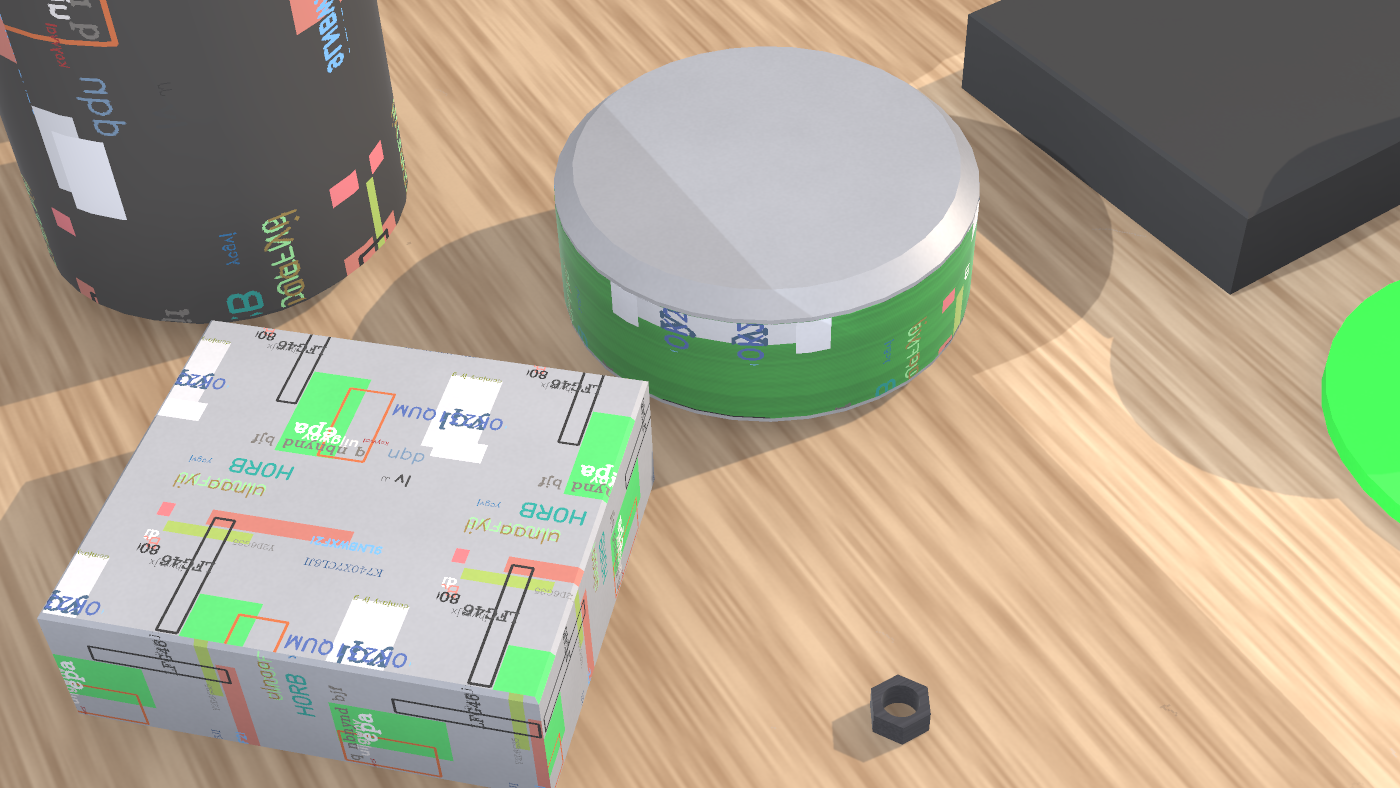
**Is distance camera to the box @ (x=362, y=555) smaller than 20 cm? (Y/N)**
N

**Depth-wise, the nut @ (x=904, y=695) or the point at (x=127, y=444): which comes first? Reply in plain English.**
I'd say the nut @ (x=904, y=695).

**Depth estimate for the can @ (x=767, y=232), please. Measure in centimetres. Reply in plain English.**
The camera is 36.1 cm from the can @ (x=767, y=232).

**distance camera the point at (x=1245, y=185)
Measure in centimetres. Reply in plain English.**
38.7 cm from the camera.

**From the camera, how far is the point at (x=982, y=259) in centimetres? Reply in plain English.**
Around 40.6 cm.

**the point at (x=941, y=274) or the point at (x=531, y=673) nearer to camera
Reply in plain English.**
The point at (x=531, y=673) is in front.

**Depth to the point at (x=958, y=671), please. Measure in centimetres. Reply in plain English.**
It's roughly 33.1 cm from the lens.

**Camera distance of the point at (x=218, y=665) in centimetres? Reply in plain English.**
That's 30.7 cm.

